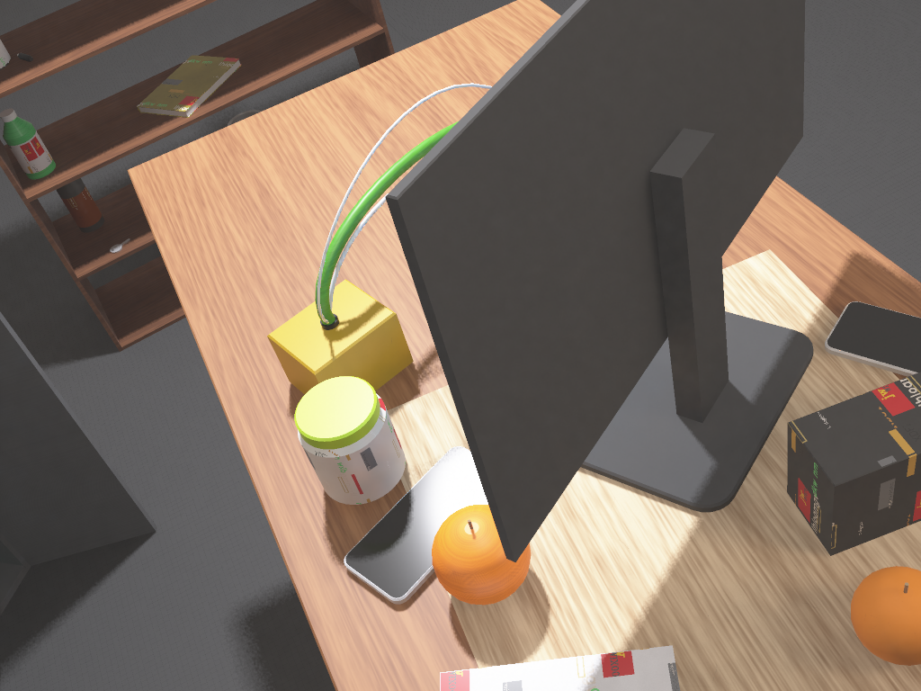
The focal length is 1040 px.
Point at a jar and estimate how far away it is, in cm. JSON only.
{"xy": [350, 440], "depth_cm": 89.0}
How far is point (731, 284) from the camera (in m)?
1.045
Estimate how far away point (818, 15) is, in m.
2.772
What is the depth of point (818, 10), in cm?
279.1
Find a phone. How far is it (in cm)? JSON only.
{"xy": [414, 528], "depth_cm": 91.0}
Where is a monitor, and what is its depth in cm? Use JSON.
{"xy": [611, 254], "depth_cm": 73.5}
